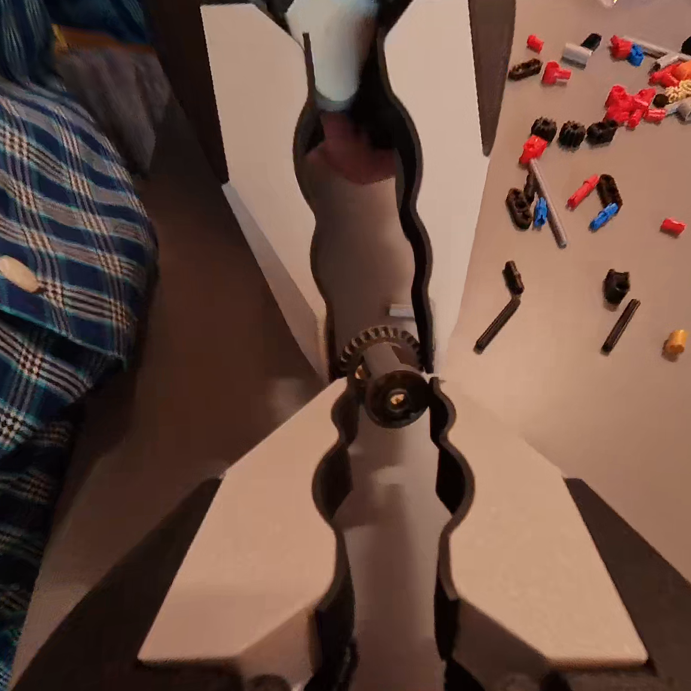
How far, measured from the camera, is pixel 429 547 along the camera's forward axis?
157 mm

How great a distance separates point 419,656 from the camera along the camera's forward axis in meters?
0.138

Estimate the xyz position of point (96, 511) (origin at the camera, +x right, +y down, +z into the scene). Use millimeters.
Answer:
(-85, 59, 169)

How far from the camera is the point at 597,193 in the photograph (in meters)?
0.252

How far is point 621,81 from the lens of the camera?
30.2cm

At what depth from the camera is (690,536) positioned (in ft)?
0.507

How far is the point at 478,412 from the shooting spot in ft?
0.364

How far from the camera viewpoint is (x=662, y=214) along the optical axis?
243 millimetres

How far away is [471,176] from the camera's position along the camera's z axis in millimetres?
146

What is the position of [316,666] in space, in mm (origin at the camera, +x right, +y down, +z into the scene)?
(-4, 50, 68)

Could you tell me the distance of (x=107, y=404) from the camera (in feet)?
0.630
